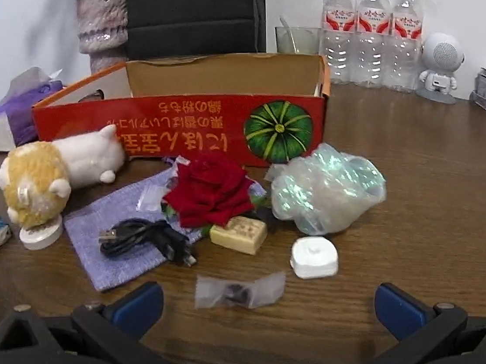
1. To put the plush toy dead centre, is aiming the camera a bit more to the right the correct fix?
No
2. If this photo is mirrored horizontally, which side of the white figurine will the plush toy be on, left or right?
Right
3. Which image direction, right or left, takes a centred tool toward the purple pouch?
Left
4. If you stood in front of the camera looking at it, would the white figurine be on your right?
No
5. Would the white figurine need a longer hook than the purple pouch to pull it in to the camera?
Yes
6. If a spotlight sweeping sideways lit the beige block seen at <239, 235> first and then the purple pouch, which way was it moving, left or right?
Left
